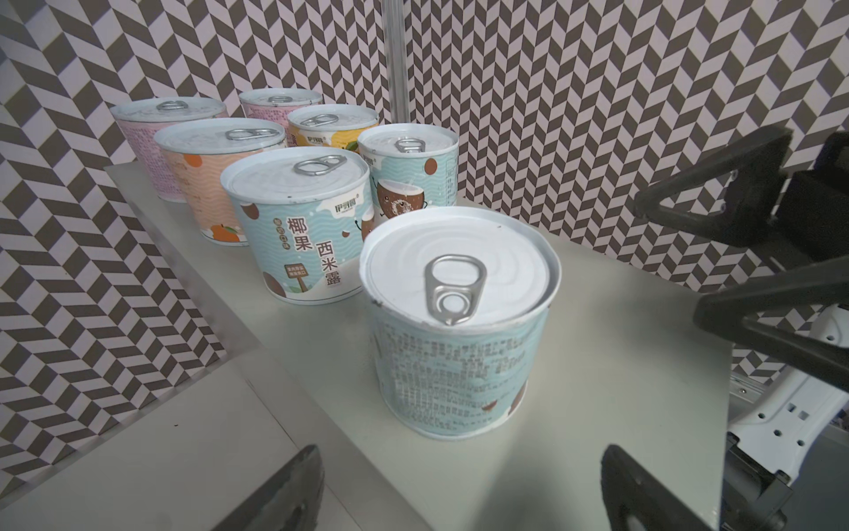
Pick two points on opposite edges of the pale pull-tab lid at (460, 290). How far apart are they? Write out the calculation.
Actual size ≈ 1.9 cm
Edge pixels: (425, 290), (481, 290)
Apparent size = 481 - 425 = 56 px
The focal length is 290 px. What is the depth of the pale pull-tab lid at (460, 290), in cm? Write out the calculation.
Distance = focal length * actual size / apparent size = 290 * 1.9 / 56 = 9.8 cm
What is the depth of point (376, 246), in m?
0.116
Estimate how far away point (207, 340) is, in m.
0.547
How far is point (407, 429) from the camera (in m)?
0.125
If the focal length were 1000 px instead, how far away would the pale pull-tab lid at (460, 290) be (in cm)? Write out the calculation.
Distance = focal length * actual size / apparent size = 1000 * 1.9 / 56 = 33.9 cm
